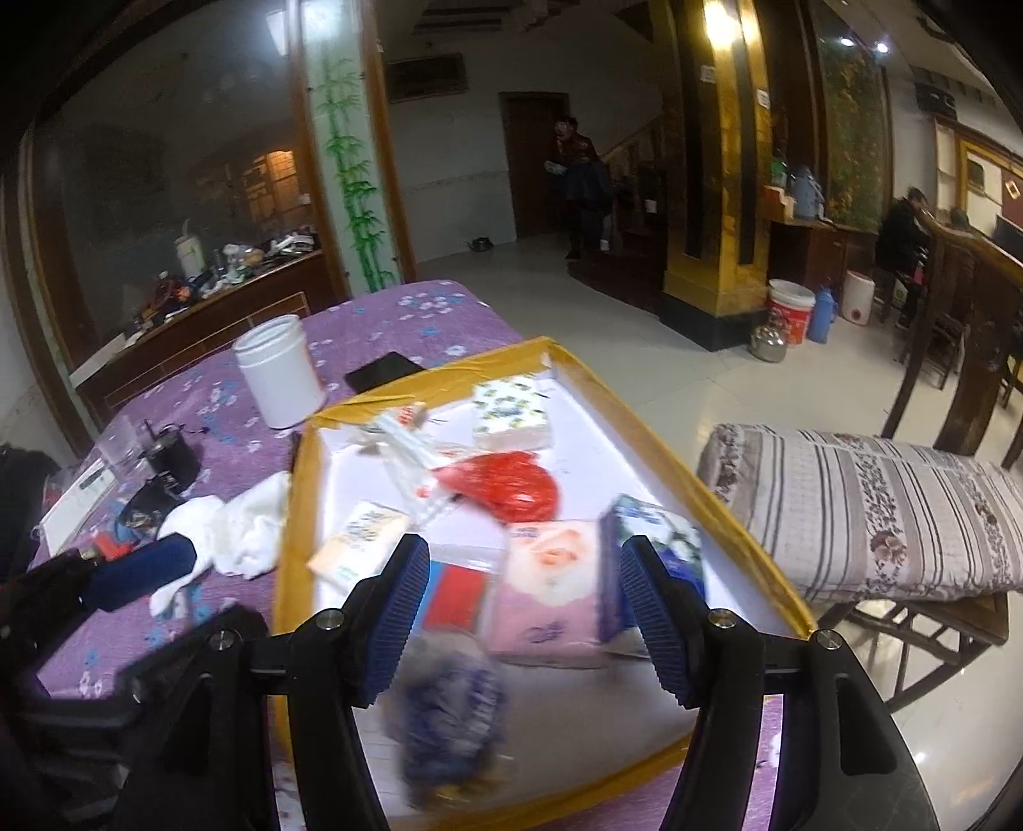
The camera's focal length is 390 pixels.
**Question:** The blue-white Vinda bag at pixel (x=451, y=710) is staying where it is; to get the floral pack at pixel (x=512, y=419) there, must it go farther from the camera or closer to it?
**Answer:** closer

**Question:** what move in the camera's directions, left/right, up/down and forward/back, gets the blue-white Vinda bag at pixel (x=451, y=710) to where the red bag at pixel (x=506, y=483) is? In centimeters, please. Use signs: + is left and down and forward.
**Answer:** (-1.8, -7.9, 9.6)

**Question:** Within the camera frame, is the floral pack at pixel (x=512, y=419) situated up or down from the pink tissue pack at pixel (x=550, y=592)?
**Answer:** up

